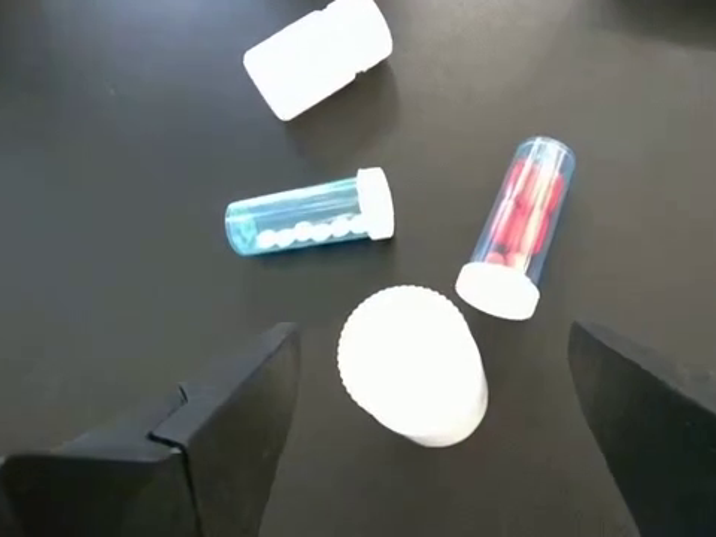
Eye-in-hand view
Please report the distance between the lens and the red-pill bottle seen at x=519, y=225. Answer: 16.0cm.
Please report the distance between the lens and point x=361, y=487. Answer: 16.0cm.
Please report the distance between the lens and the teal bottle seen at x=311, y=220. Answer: 18.9cm.
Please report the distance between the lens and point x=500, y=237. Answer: 16.0cm.
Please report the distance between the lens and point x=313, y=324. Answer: 19.0cm.
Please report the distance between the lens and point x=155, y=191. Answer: 24.4cm.
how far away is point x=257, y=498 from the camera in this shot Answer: 8.4cm.
